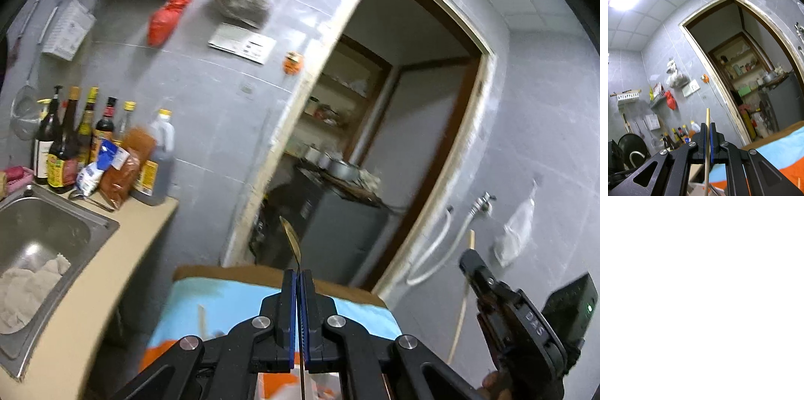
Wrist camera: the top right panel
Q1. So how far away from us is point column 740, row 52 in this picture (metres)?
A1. 1.757 metres.

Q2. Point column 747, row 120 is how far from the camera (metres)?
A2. About 1.441 metres from the camera.

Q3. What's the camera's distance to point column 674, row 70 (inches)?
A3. Depth: 29.8 inches.

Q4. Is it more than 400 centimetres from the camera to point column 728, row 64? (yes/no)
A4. No

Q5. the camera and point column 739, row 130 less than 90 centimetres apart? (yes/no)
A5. Yes

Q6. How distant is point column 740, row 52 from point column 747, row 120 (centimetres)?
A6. Looks like 142.5 centimetres.

